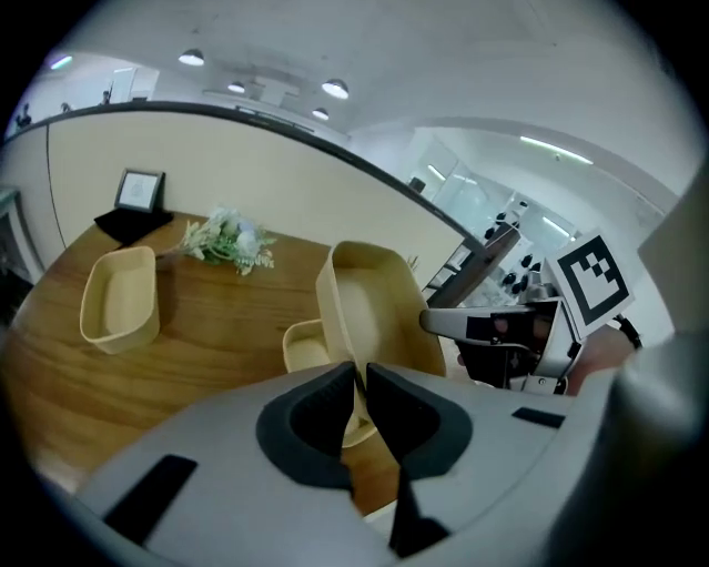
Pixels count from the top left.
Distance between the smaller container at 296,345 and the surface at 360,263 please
Approx. 15 centimetres.
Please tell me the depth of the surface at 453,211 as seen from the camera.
Approx. 330 centimetres.
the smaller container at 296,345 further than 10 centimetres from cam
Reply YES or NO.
YES.
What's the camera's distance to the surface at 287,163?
Approx. 34 centimetres.
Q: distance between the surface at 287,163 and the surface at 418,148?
Approx. 323 centimetres.
